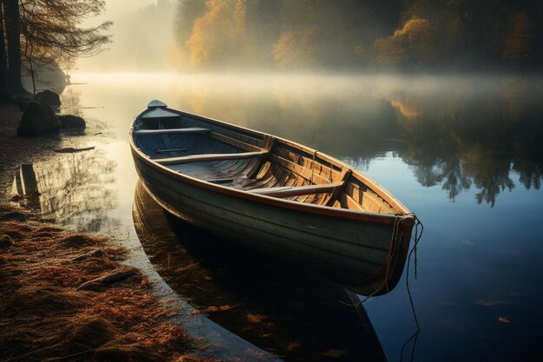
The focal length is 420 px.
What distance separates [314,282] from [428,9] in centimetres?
5519

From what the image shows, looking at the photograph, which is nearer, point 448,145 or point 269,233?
point 269,233

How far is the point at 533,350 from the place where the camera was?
15.1 ft

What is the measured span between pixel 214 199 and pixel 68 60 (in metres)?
23.3

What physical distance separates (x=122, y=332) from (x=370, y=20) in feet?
196

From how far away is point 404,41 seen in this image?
51406 mm

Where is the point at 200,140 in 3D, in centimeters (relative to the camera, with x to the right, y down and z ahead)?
(-212, -122, 1261)

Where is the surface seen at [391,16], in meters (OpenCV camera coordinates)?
(16.58, -22.75, 58.00)

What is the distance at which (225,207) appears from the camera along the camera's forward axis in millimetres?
6008

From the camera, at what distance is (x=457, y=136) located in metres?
18.6

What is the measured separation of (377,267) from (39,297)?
151 inches

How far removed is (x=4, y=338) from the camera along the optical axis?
3936 millimetres

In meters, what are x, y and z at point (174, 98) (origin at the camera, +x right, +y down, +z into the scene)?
(-8.89, -7.58, 38.62)

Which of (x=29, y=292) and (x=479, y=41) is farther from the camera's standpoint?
(x=479, y=41)

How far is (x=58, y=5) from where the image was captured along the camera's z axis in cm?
2166

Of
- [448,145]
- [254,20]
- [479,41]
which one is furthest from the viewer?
[254,20]

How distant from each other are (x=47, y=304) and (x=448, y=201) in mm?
8327

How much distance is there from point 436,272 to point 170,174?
457 cm

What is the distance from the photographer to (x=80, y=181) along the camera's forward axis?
36.9 ft

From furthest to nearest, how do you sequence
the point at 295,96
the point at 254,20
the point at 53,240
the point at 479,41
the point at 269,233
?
1. the point at 254,20
2. the point at 479,41
3. the point at 295,96
4. the point at 53,240
5. the point at 269,233

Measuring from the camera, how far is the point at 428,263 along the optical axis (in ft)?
22.0

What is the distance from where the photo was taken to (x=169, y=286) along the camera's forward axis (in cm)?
584

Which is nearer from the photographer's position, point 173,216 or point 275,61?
point 173,216
